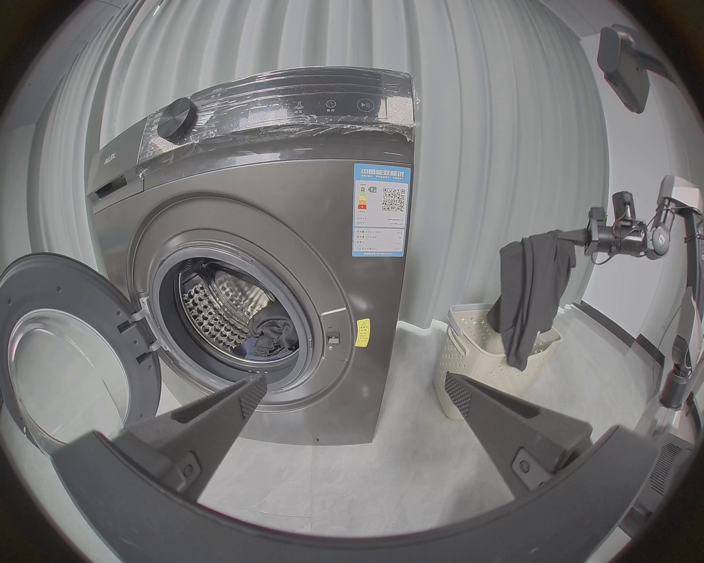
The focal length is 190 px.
1. depth of the drum located at column 228, row 301
(A) 14 centimetres (B) 61 centimetres (C) 29 centimetres (D) 125 centimetres
(B)
2. Could you figure out which of the surface at column 404, row 372 and the surface at column 516, row 297 is farther away?
(A) the surface at column 404, row 372 (B) the surface at column 516, row 297
(A)
3. What's the camera's distance to the surface at column 282, row 265?
(A) 25 centimetres (B) 6 centimetres (C) 53 centimetres (D) 12 centimetres
(A)
